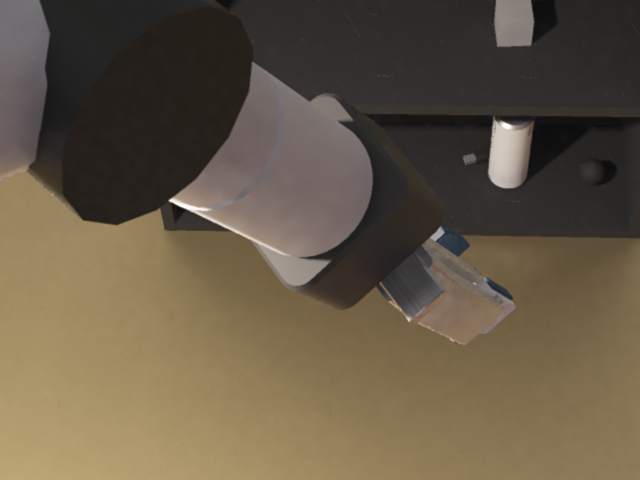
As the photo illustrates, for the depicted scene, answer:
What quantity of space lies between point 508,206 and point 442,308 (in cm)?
146.1

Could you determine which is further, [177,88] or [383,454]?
[383,454]

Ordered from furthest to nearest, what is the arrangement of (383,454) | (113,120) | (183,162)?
(383,454), (183,162), (113,120)

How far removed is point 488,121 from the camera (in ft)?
6.774

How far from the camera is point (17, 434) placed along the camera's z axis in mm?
1822

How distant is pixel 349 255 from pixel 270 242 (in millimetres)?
32

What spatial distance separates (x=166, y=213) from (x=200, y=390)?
263 mm

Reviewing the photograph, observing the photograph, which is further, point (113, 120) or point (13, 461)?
point (13, 461)

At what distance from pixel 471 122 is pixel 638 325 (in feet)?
1.280

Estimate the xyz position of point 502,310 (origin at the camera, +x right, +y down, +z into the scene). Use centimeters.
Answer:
(7.3, 2.8, 57.6)

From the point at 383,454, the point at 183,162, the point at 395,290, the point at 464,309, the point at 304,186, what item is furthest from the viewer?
the point at 383,454

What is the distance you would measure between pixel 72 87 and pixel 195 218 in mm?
1660

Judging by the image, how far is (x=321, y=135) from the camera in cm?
45.1

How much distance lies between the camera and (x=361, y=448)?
179.3 cm

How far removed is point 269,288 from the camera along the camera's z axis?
6.354ft

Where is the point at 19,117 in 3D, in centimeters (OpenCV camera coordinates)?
(-6.9, -2.8, 33.4)

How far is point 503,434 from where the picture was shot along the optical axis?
1797mm

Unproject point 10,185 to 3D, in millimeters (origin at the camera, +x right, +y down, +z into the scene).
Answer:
(-440, -78, 2055)

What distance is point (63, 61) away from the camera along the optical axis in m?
0.336

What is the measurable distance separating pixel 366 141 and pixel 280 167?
2.73 inches

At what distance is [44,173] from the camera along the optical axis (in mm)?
349

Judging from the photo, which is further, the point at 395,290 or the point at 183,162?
the point at 395,290

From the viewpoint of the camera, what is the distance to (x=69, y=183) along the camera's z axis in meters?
0.347
